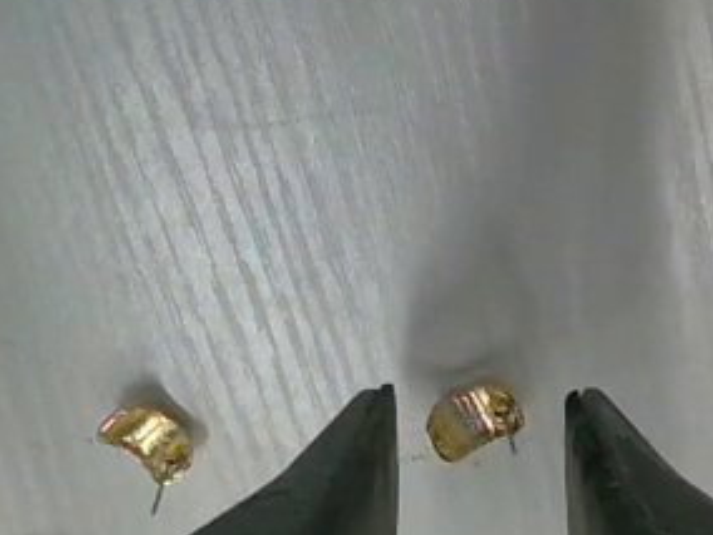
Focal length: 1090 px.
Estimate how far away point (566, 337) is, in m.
0.159
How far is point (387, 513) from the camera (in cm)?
12.7
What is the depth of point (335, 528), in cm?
9.5
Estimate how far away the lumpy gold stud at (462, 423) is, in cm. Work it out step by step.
Real span ≈ 1.4 cm
Opposite edges: (431, 436), (515, 403)
Span in the image = √((515 - 431)² + (436 - 403)²) = 90 px
Depth = focal length × real span / span in the image = 1090 × 1.4 / 90 = 17.0 cm
